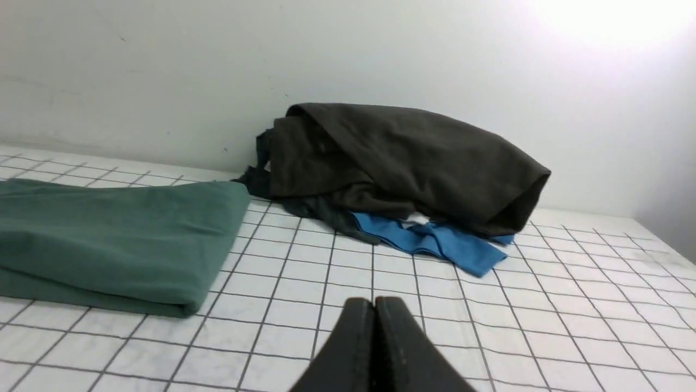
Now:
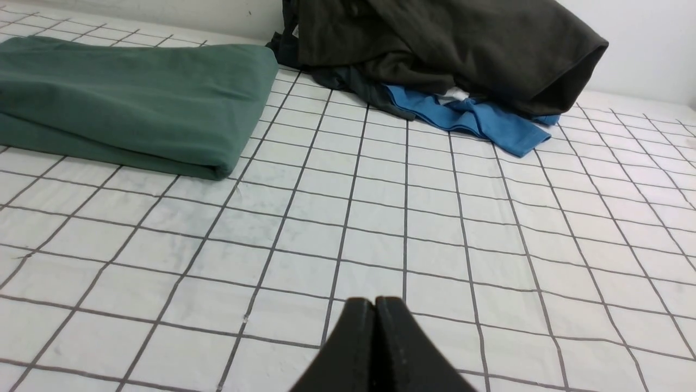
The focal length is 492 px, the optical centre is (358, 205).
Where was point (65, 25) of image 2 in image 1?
[46, 166]
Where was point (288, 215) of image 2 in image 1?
[254, 351]
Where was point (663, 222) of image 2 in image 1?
[618, 337]
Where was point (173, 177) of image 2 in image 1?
[141, 317]
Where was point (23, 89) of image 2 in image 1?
[0, 237]
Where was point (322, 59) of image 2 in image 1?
[292, 190]
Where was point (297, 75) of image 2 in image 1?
[268, 205]
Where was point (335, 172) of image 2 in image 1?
[302, 301]
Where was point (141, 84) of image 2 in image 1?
[116, 224]
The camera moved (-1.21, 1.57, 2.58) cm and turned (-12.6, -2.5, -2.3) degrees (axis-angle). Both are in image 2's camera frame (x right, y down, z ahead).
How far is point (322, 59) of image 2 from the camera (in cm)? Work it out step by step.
Match in image 1: (292, 190)
Lens distortion: small
Without the rotation = (292, 190) rotated by (12.6, 2.5, 2.3) degrees = (315, 77)
Shift in y = 77 - 59 = 18 px
Pixels from centre = 77 - 205 = -128 px
Depth = (focal length × move down - pixels from centre × move ahead) / shift = (492 × 1.57 - (-128) × 2.58) / 18 = (772.44 - (-330.24)) / 18 = 1102.68 / 18 = 61.3 cm
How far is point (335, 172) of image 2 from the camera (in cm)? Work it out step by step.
Match in image 1: (302, 301)
Lens distortion: small
Without the rotation = (302, 301) rotated by (12.6, 2.5, 2.3) degrees = (323, 190)
Shift in y = 190 - 172 = 18 px
Pixels from centre = 190 - 205 = -15 px
Depth = (focal length × move down - pixels from centre × move ahead) / shift = (492 × 1.57 - (-15) × 2.58) / 18 = (772.44 - (-38.7)) / 18 = 811.14 / 18 = 45.1 cm
